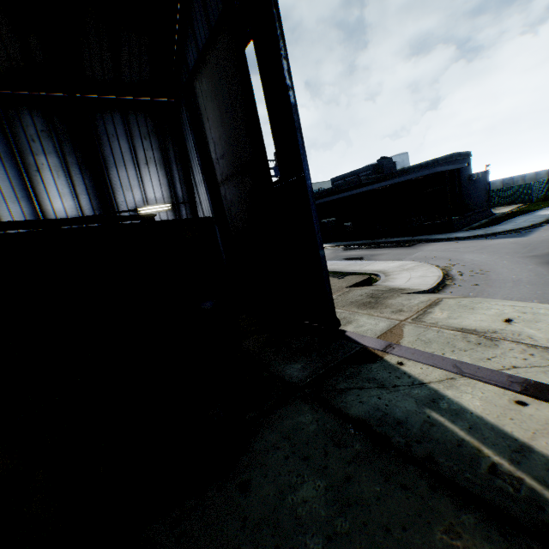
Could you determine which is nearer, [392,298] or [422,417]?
[422,417]

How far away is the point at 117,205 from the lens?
13.6 m

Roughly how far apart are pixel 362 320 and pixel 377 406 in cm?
432

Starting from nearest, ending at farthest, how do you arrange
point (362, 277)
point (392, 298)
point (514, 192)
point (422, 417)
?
point (422, 417) → point (392, 298) → point (362, 277) → point (514, 192)

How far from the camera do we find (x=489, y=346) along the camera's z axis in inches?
254

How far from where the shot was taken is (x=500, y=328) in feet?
23.3

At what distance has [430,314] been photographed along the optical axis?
346 inches

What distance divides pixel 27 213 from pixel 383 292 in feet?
51.3

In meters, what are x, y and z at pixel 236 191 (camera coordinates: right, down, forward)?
(-1.57, -3.41, 11.30)

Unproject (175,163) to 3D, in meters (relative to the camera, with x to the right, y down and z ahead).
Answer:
(-5.30, -5.95, 14.70)

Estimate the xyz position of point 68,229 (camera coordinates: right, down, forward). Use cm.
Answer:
(-244, -53, 324)

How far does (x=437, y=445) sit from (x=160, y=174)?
15416mm

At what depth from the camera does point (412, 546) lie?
10.3 ft

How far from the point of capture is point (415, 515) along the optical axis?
135 inches

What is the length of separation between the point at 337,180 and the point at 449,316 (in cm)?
3308

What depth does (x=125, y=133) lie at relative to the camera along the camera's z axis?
13086 mm

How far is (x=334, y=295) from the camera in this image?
1288 cm

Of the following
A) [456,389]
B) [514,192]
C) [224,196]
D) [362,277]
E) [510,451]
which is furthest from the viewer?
[514,192]

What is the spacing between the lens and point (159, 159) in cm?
1420

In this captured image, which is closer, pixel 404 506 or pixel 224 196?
pixel 404 506

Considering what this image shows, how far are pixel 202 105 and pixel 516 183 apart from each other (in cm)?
4688

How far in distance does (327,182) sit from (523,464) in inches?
2170
